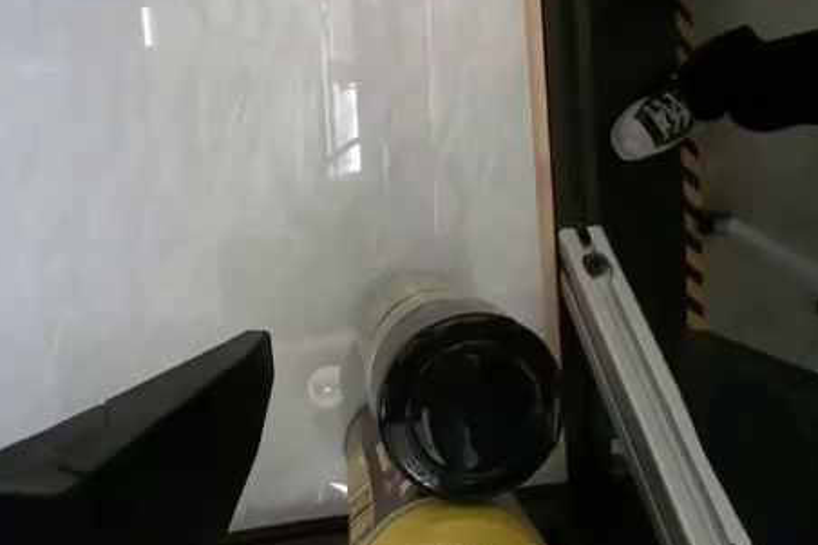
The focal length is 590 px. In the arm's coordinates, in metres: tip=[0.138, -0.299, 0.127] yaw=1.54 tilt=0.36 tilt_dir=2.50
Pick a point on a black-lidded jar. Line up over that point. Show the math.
Black-lidded jar: pixel (462, 372)
Spot straight below the gripper: (446, 330)
Gap right in the picture ≈ 0.003 m
Gap up in the picture ≈ -0.009 m
Picture right, in the arm's axes = (cos(yaw), sin(yaw)) = (cos(1.54), sin(1.54)) = (0.031, 1.000)
Picture up, in the arm's axes = (-sin(yaw), cos(yaw)) = (-1.000, 0.031)
Move = gap right × picture right + gap up × picture up = 0.003 × (0.031, 1.000) + (-0.009) × (-1.000, 0.031) = (0.009, 0.003) m
Target = tip + move = (0.138, -0.299) + (0.009, 0.003) = (0.147, -0.296) m
Distance to move = √(0.009² + 0.003²) = 0.009 m
Lined up to begin with (within 0.02 m)? 0.009 < 0.02, so yes
